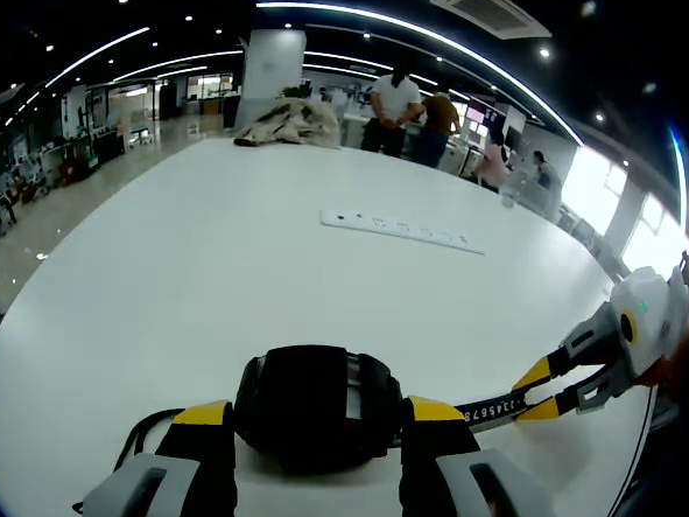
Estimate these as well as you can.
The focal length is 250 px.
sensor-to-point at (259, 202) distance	0.374 metres
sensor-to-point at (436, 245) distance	0.380 metres
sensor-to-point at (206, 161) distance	0.517 metres
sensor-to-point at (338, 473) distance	0.115 metres
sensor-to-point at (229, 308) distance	0.203 metres
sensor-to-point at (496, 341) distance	0.238 metres
